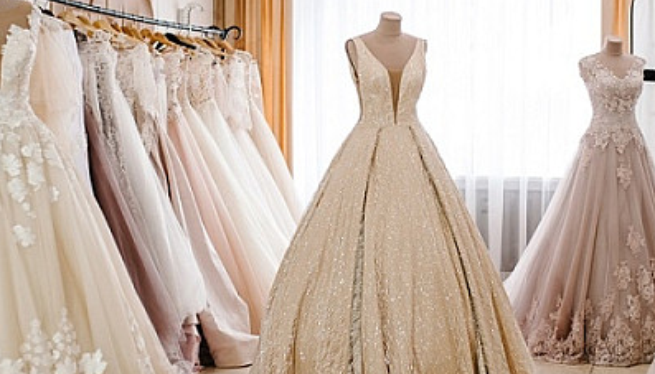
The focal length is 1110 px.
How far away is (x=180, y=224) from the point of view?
5645 millimetres

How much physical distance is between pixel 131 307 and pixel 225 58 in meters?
3.40

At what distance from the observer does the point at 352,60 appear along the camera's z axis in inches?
175

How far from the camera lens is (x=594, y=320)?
5274 mm

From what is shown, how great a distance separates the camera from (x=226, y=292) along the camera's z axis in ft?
18.7

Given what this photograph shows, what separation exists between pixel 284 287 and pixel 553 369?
1485mm

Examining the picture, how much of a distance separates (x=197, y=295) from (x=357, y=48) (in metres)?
1.56

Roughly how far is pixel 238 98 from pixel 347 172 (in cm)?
242

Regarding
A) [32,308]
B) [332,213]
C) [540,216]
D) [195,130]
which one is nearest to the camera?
[32,308]

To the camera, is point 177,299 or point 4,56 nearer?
point 4,56

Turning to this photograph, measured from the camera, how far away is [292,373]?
4.24 m

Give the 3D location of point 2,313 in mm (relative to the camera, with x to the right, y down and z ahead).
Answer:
(-920, 359, 3210)

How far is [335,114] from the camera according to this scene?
7.87 meters

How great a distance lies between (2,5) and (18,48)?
205 mm

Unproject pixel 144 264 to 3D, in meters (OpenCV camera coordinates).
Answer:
(-0.81, 0.34, 5.00)

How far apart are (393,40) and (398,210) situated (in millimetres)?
732

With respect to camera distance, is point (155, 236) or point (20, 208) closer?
point (20, 208)

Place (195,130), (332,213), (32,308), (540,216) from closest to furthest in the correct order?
(32,308), (332,213), (195,130), (540,216)

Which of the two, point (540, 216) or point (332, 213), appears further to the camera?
point (540, 216)

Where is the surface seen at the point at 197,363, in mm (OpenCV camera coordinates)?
(-608, 824, 5271)

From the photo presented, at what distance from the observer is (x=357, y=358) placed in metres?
4.12

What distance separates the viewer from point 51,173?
3.51m

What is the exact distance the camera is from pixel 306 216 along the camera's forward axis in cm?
438
